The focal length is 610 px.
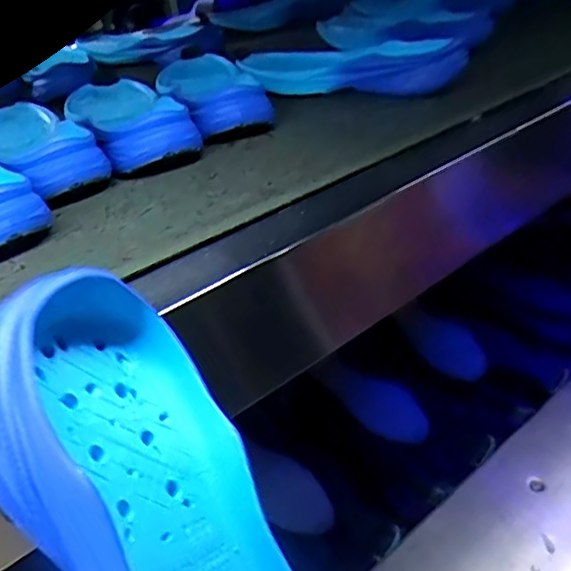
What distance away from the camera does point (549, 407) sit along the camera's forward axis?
33.93 inches

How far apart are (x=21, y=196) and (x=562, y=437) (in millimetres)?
729

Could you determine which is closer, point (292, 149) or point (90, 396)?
point (90, 396)

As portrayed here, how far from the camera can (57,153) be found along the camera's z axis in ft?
1.49

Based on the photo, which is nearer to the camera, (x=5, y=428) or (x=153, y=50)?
(x=5, y=428)

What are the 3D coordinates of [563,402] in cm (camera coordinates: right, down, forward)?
(40.2, 16.9, 88.5)

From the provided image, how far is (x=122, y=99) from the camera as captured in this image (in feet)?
2.05

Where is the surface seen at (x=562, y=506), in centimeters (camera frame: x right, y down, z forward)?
(31.6, 25.2, 69.7)

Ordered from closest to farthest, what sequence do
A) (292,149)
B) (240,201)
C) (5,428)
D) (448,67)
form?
(5,428) → (240,201) → (292,149) → (448,67)

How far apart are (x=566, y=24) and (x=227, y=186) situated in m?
0.48

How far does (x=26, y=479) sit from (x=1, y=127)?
19.41 inches

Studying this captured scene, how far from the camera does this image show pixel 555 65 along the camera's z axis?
71.7 centimetres

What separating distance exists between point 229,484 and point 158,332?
0.215 ft

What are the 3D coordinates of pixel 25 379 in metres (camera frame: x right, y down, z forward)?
(-0.081, 0.029, 0.192)

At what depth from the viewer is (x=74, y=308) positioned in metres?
0.23

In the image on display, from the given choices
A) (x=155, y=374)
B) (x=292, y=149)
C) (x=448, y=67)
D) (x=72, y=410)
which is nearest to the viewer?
(x=72, y=410)

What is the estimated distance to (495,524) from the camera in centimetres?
68.3

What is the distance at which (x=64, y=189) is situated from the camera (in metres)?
0.44

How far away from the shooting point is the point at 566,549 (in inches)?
25.78

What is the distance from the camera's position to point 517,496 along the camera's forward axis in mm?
717

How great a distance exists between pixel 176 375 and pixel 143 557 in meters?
0.07

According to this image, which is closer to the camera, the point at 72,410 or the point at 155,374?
the point at 72,410

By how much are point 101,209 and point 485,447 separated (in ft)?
2.07
